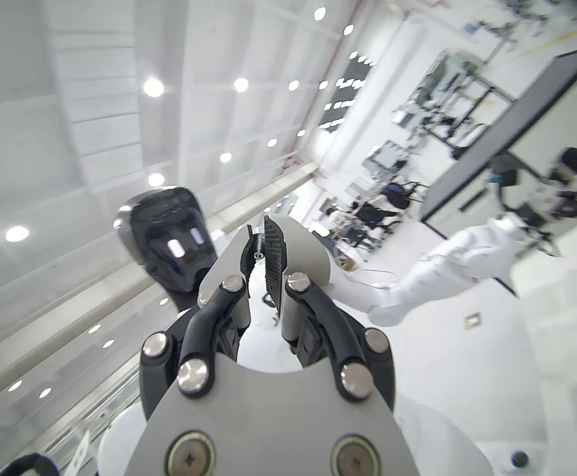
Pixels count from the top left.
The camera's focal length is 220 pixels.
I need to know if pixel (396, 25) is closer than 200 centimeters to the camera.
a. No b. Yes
a
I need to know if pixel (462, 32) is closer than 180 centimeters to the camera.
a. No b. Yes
a
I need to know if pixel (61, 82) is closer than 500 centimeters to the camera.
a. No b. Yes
b
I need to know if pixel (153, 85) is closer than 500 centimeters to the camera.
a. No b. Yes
b
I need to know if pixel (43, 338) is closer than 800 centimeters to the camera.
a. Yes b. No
a
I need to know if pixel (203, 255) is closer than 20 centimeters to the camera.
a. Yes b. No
b
